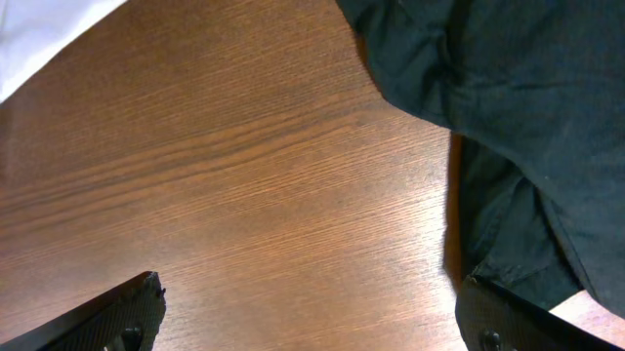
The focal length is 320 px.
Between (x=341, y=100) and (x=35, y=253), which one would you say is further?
(x=35, y=253)

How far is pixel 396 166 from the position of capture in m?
0.249

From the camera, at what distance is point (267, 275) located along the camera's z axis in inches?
10.83

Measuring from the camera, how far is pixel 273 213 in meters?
0.259

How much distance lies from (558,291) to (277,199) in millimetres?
251

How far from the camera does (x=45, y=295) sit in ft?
0.921

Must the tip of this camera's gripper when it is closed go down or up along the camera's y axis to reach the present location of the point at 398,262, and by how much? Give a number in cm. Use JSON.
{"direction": "down", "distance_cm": 4.1}

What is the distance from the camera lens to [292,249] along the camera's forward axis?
0.880 feet

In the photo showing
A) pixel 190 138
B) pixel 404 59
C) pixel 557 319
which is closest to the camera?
pixel 557 319

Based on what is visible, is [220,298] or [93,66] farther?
[220,298]

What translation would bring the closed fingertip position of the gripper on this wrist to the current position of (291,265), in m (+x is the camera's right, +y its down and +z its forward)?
(-0.015, 0.044, 0.178)

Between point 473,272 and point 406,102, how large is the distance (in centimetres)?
14.2

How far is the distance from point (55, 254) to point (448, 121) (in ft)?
1.110

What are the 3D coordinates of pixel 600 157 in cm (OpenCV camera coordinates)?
(20.0, -1.2, 21.6)

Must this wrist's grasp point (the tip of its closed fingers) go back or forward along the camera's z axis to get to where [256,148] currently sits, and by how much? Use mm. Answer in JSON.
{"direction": "forward", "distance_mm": 150}

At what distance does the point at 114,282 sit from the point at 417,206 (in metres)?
0.270

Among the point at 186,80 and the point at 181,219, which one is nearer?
the point at 186,80

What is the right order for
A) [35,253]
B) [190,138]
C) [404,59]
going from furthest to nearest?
[35,253]
[190,138]
[404,59]

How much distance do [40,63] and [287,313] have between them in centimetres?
27.6

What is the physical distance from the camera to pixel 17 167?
0.249 meters

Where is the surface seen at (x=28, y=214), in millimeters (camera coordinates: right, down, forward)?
(-232, 34, 260)

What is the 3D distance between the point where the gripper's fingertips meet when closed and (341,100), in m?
0.168

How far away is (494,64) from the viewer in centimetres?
20.6

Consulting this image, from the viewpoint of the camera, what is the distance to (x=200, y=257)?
270 millimetres

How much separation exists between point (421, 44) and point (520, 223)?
158mm

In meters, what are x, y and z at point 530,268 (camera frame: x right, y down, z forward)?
(0.185, 0.079, 0.262)

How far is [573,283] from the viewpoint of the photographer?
0.874 ft
